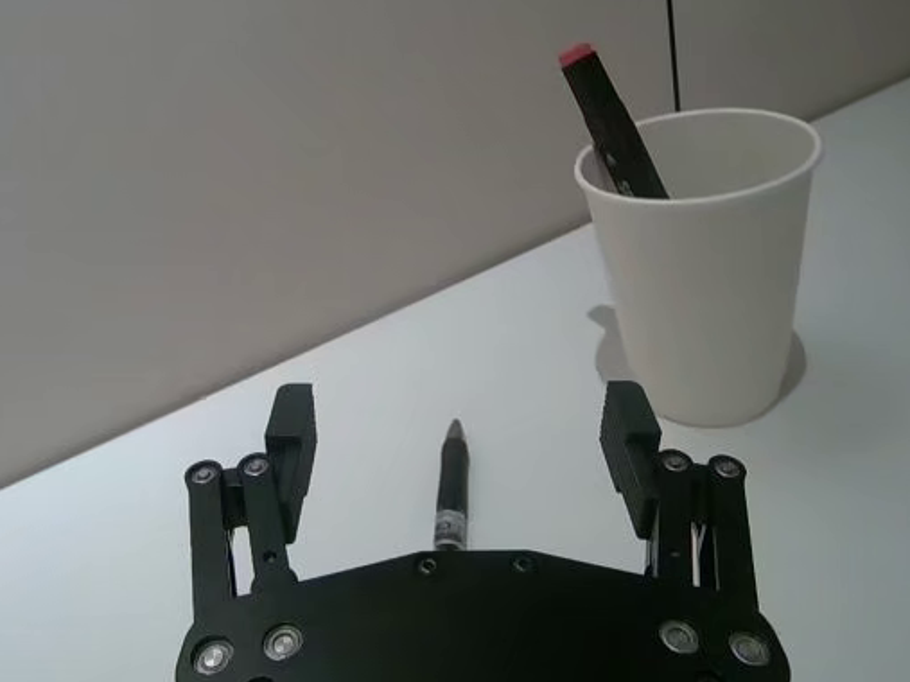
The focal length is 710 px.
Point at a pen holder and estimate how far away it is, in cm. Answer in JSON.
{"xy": [706, 277], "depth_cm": 25.3}
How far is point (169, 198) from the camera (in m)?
0.36
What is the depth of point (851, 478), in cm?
25.8
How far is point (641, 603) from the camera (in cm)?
11.0
